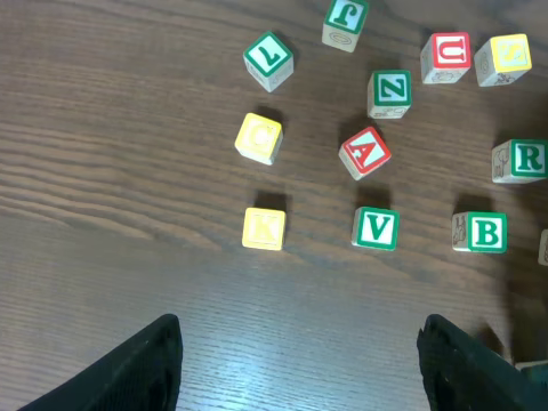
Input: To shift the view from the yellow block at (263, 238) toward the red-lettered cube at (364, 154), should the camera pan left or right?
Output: Right.
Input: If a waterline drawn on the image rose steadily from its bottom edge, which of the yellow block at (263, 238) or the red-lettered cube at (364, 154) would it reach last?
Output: The red-lettered cube.
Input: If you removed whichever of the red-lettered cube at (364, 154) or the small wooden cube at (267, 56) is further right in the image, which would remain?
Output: The small wooden cube.
